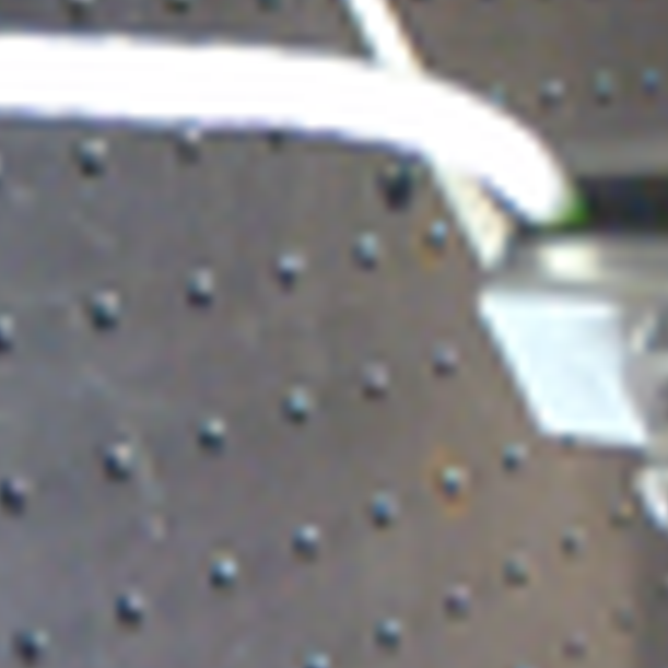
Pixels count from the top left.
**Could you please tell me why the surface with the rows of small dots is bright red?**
The surface with the rows of small dots is actually a dull greyish brown, not bright red.

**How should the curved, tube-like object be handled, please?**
Gently, without pulling or kinking it.

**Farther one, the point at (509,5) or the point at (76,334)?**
The point at (509,5)

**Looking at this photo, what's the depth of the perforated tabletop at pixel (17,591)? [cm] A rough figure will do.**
Approx. 25 cm

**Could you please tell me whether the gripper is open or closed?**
I can't tell, because no gripper can be clearly made out in this view.

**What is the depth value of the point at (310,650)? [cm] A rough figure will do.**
Approx. 30 cm

